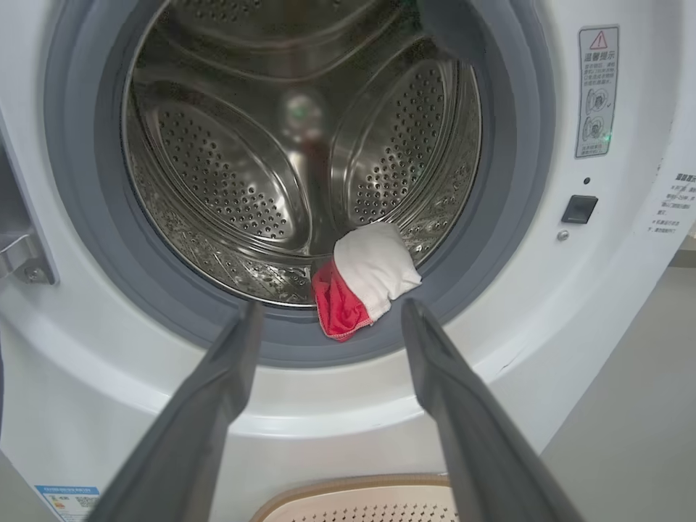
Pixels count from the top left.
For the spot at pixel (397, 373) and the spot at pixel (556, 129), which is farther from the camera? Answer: The spot at pixel (397, 373).
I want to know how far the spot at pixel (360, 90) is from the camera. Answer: 47.9 centimeters.
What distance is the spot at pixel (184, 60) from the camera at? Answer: 42.7 centimeters.
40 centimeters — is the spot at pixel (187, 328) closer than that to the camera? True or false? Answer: True.
